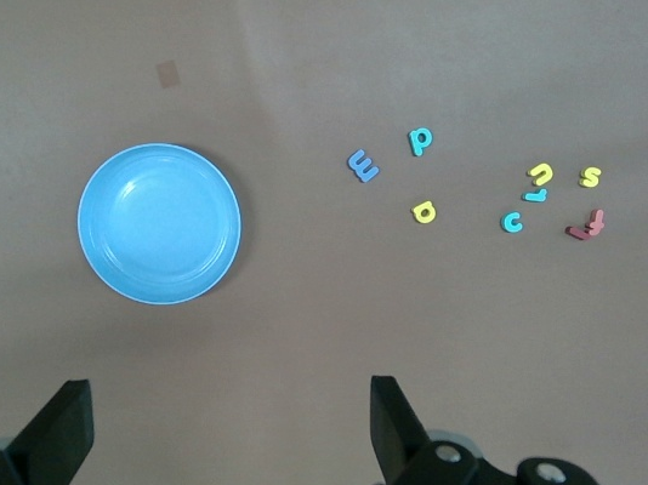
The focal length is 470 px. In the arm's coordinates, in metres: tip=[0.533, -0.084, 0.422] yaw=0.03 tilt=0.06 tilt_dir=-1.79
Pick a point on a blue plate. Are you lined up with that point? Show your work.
Blue plate: at (158, 222)
Spot straight below the gripper: (260, 209)
Offset right in the picture ≈ -0.127 m
Offset up in the picture ≈ -0.013 m
Picture right, in the arm's axes = (cos(yaw), sin(yaw)) = (cos(0.03), sin(0.03)) = (1.000, 0.030)
Picture up, in the arm's axes = (-sin(yaw), cos(yaw)) = (-0.030, 1.000)
Move = offset right × picture right + offset up × picture up = -0.127 × (1.000, 0.030) + (-0.013) × (-0.030, 1.000) = (-0.127, -0.017) m
Goal = tip + move = (0.533, -0.084) + (-0.127, -0.017) = (0.406, -0.101) m
Length of the move = √((-0.127)² + (-0.017)²) = 0.128 m
Lined up (within 0.02 m)? 0.128 ≥ 0.02, so no
